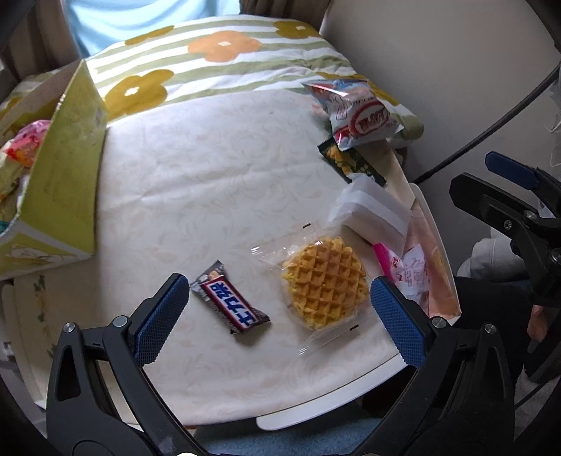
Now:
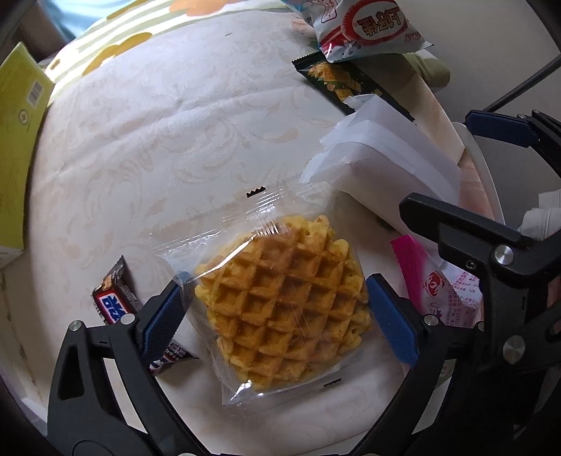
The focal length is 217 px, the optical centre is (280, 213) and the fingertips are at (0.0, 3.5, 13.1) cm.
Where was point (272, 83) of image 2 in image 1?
[305, 159]
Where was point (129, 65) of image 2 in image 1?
[196, 121]
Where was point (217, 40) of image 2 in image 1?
[264, 117]
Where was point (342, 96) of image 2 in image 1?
[345, 171]
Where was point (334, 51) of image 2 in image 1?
[342, 141]
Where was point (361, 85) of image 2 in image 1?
[356, 162]
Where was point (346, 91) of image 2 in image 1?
[347, 167]
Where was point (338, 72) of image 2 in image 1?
[343, 153]
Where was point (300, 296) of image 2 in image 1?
[335, 271]
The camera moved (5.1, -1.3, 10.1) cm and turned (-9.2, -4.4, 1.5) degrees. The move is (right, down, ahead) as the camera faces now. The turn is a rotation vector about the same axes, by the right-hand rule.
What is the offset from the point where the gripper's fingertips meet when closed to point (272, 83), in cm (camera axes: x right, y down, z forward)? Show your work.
Same point in image 1: (305, 159)
Lens distortion: significant, but it mostly cancels in the depth
Without the rotation = (305, 159) rotated by (9.2, 4.4, -1.5) degrees = (322, 118)
Parallax in x = 322 - 272 = 50 px
Pixels from centre = 322 - 280 = 42 px
Depth = (focal length · move right - pixels from centre · move ahead) / parallax = (217 · 5.1 - 42 · 10.1) / 50 = (1106.7 - 424.2) / 50 = 682.5 / 50 = 13.7 cm
Right of the camera ≈ -0.5 cm
Down from the camera ≈ -9.5 cm
Offset = (right, down, depth) - fingertips = (-0.5, -9.5, 13.7) - (0.0, 3.5, 13.1) = (-0.5, -13.0, 0.6) cm
Would the fingertips close on that exact spot? no
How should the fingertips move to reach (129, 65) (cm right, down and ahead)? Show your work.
Same point in image 1: (196, 121)
Lens distortion: too large to triangulate
Depth by eye ≈ 13.3 cm
Right of the camera ≈ -14.7 cm
Down from the camera ≈ -14.5 cm
Offset = (right, down, depth) - fingertips = (-14.7, -14.5, 13.3) - (0.0, 3.5, 13.1) = (-14.7, -18.0, 0.2) cm
Would the fingertips close on that exact spot? no
